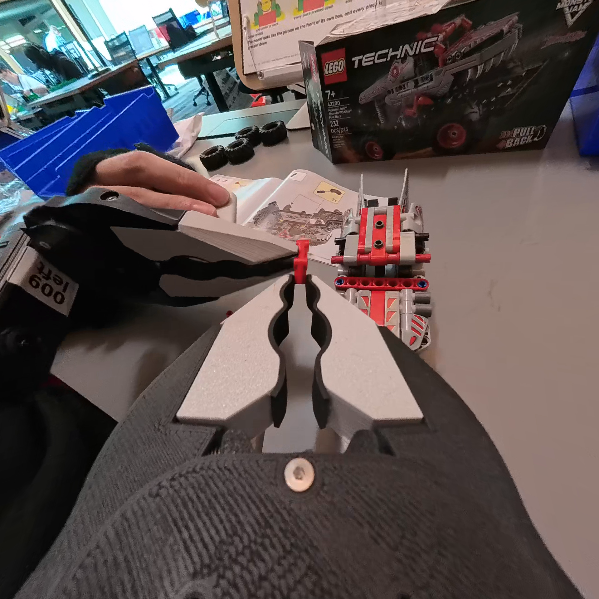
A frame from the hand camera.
Between the surface at <76, 485> and the open instruction booklet at <291, 201>, the greater distance from the camera belongs to the open instruction booklet at <291, 201>.
From the lens, the surface at <61, 512> is about one hundred eighty-one millimetres away.
The surface at <188, 254> appears at a camera distance of one hundred forty-eight millimetres.
In this photo, of the surface at <418, 24> and the table at <502, 323>, the more distant one is the surface at <418, 24>.
Seen from the camera, the surface at <175, 189> lies at a depth of one hundred sixty-two millimetres.
Between the surface at <302, 141> and the surface at <482, 52>, the one that lies farther from the camera is the surface at <302, 141>.
The 3D distance between the open instruction booklet at <291, 201> and the table at <502, 323> comes to two hundred sixty-four millimetres.
A string stretched from the surface at <61, 512> to the surface at <76, 485> would measure nineteen millimetres.
